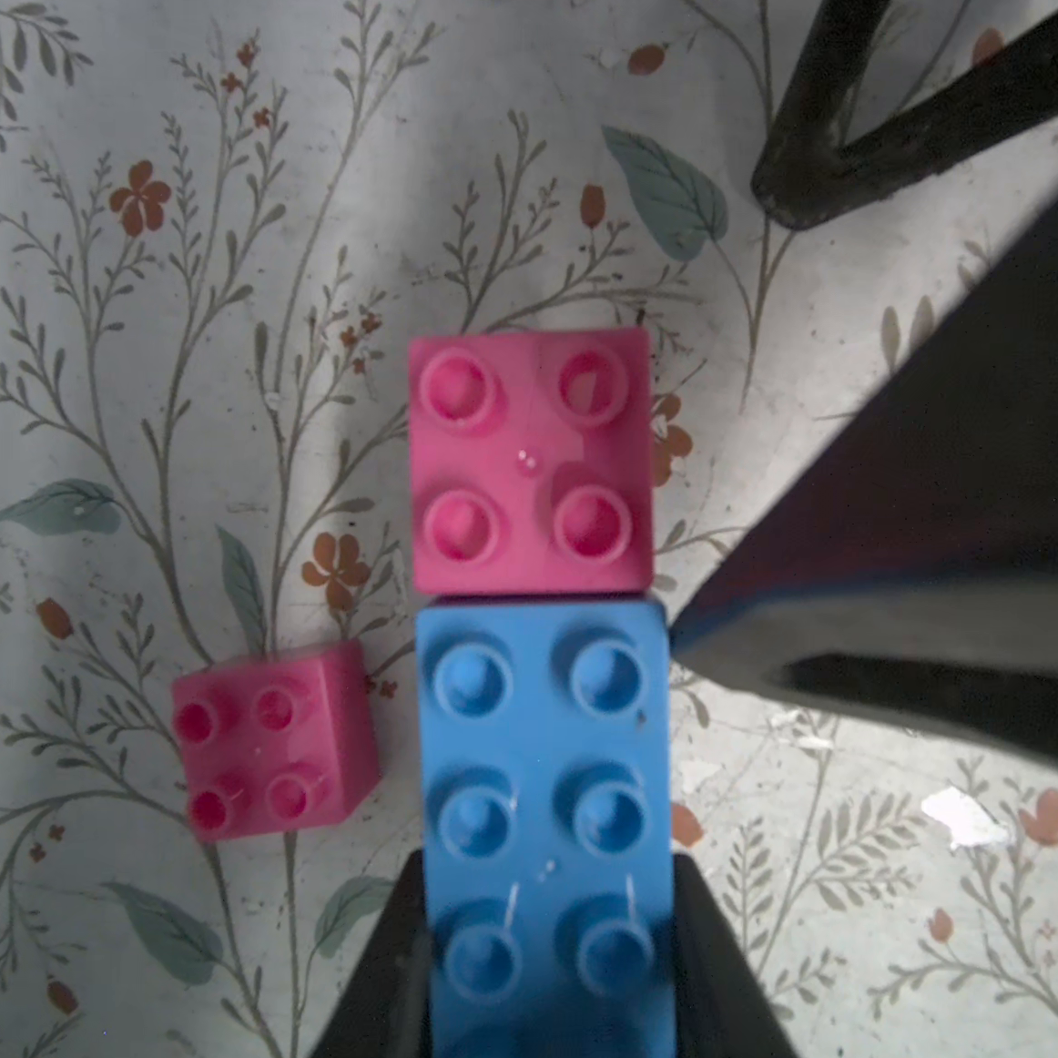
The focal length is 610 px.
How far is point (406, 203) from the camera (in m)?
0.137
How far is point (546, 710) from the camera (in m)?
0.077
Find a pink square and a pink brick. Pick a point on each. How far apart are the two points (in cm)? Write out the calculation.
Pink square: pixel (275, 735), depth ~ 11.7 cm
Pink brick: pixel (530, 409), depth ~ 7.8 cm
Gap across the image ~ 7.3 cm
Depth gap = 11.7 - 7.8 = 3.9 cm
Straight-line distance = sqrt(gap across the image**2 + depth gap**2) = sqrt(7.3**2 + 3.9**2) = 8.3 cm
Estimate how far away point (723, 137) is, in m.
0.133
